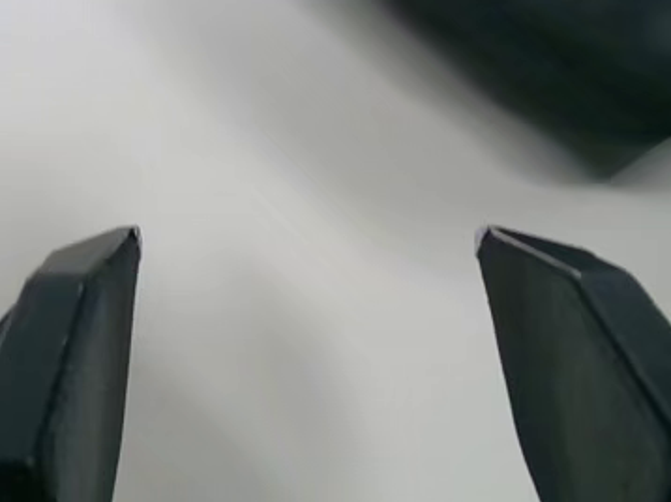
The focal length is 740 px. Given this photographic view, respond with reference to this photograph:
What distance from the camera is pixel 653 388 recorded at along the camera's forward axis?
67 millimetres

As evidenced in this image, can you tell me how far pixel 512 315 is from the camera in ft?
0.315

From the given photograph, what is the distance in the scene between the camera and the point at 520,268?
93 mm

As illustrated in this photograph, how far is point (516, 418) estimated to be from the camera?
9.5 cm

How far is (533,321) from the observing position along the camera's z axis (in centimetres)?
8.9

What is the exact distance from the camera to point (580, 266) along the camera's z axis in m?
0.082

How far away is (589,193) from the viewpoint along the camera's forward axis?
0.206m

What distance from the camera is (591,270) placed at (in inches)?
3.16
